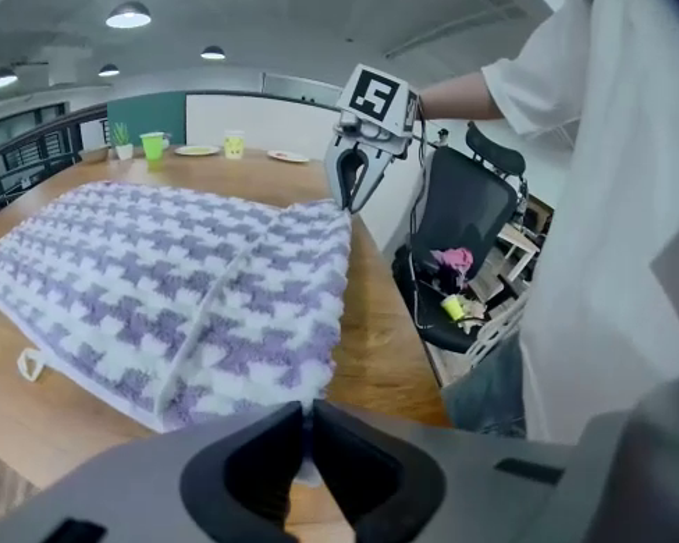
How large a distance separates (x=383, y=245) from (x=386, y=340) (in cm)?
92.1

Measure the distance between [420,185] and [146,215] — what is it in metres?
1.00

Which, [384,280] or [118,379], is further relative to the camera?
[384,280]

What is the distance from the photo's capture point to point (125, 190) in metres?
0.28

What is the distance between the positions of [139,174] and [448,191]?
1123 mm

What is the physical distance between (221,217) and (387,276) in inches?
10.40

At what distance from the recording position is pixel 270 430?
67 millimetres

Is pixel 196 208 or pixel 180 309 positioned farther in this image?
pixel 196 208

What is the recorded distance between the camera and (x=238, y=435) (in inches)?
2.24

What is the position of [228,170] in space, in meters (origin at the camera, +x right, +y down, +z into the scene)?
(-0.280, -0.274, 0.484)

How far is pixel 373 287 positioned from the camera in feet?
0.91

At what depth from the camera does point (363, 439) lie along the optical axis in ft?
0.21

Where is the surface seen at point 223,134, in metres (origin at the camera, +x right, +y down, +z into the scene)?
(-0.433, -0.559, 0.686)

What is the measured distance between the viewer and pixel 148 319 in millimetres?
131

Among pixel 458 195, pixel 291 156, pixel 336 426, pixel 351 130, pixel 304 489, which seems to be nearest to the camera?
pixel 336 426

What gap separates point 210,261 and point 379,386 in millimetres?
219

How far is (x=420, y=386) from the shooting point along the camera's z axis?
0.606 feet

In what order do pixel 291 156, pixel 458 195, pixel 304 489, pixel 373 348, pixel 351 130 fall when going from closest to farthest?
pixel 304 489 → pixel 373 348 → pixel 351 130 → pixel 291 156 → pixel 458 195

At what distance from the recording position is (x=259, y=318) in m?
0.17

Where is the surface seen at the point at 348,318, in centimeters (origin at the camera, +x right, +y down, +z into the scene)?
(1.0, 5.0, 22.1)

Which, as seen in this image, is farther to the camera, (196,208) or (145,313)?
(196,208)

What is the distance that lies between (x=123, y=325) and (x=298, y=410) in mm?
168

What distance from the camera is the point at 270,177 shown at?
1.703 ft
